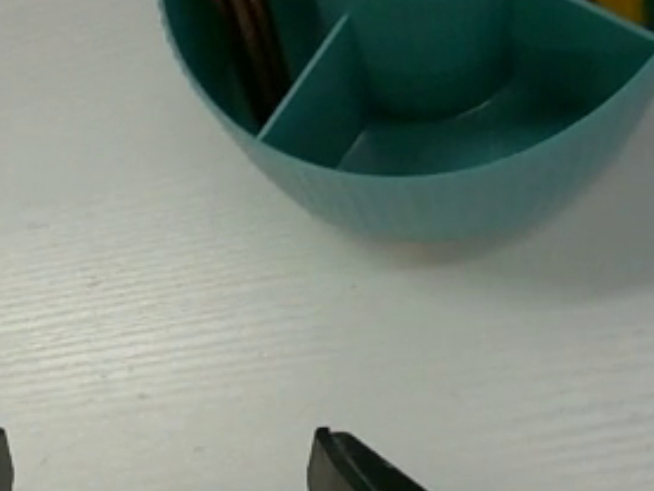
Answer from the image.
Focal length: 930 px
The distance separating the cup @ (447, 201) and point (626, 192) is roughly 9.6 centimetres.
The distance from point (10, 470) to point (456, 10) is 16.9 centimetres.
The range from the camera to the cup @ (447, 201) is 26.1 centimetres.
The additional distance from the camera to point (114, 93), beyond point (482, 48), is 8.9 centimetres.
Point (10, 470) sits 14.5 centimetres from the camera.
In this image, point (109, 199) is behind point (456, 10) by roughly 10.6 centimetres.
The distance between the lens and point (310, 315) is 33.7 centimetres.
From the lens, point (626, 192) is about 33.1 centimetres away.
